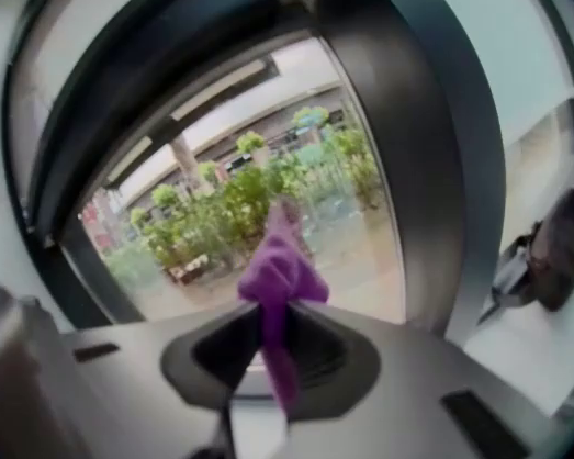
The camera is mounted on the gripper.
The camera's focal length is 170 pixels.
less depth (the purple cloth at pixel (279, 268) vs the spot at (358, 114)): The purple cloth at pixel (279, 268).
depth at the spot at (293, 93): 171mm.
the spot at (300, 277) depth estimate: 116mm.
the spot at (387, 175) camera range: 178mm.
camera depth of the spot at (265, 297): 101mm.
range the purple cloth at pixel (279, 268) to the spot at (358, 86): 194mm.
